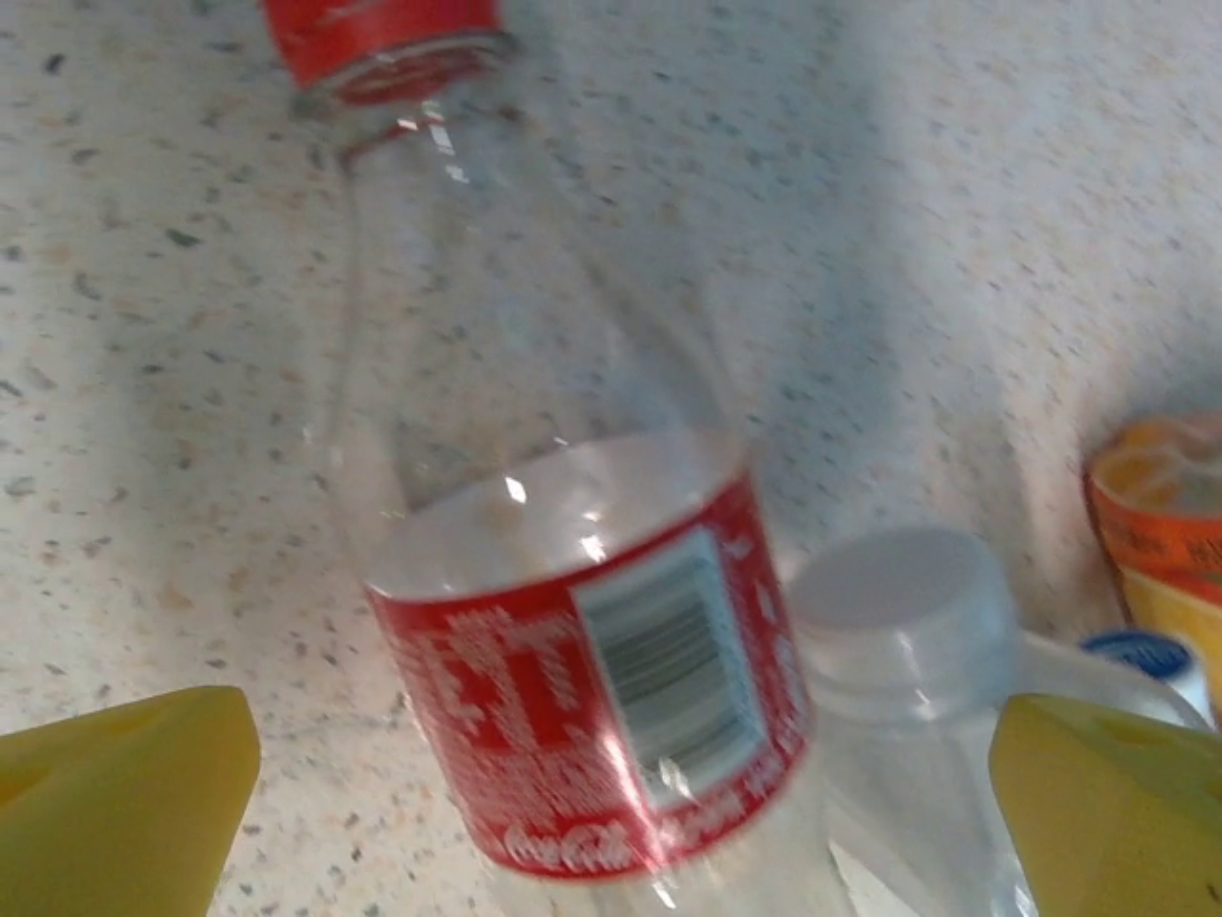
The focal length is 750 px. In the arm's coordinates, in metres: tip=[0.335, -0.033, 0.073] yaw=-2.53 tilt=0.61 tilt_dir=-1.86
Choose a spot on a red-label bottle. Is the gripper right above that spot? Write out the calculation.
Red-label bottle: at (573, 707)
Spot straight below the gripper: (620, 730)
Error right in the image ~ -0.006 m
Error up in the image ~ 0.004 m
Image right, in the arm's axes = (cos(yaw), sin(yaw)) = (cos(-2.53), sin(-2.53)) = (-0.819, -0.574)
Image up, in the arm's axes = (-sin(yaw), cos(yaw)) = (0.574, -0.819)
Move = error right * image right + error up * image up = -0.006 * (-0.819, -0.574) + 0.004 * (0.574, -0.819) = (0.007, 0.000) m
Target = tip + move = (0.335, -0.033) + (0.007, 0.000) = (0.342, -0.033) m
Distance to move = sqrt(0.007**2 + 0.000**2) = 0.007 m
Lined up (within 0.02 m)? 0.007 < 0.02, so yes
